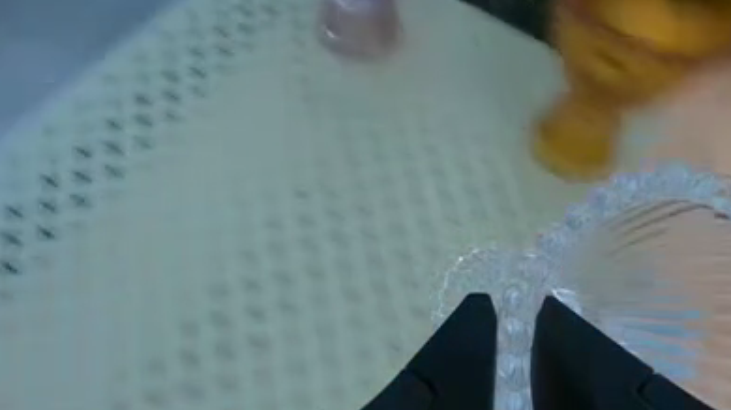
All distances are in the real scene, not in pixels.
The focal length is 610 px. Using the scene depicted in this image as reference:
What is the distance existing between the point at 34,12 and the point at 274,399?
1.608 meters

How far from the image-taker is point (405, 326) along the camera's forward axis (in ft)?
0.715

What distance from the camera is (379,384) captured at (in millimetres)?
205

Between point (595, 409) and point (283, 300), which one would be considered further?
point (283, 300)

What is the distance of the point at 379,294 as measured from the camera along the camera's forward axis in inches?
8.81

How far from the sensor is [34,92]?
1421 millimetres

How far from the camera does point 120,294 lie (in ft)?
0.730

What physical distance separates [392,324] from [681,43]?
0.453 ft

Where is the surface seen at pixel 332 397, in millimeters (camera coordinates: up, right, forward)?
(-64, -10, 203)

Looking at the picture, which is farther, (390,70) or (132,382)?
(390,70)

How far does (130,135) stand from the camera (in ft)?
0.838

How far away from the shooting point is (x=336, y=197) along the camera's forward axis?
24.5cm

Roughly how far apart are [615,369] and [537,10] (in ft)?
0.964

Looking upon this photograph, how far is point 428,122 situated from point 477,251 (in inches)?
2.52

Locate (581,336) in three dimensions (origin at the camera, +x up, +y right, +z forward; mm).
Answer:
(-19, 31, 82)

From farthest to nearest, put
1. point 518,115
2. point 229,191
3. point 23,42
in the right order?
point 23,42
point 518,115
point 229,191

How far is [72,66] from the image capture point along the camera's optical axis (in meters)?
1.462

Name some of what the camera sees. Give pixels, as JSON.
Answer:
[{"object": "clear holder", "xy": [688, 294]}]
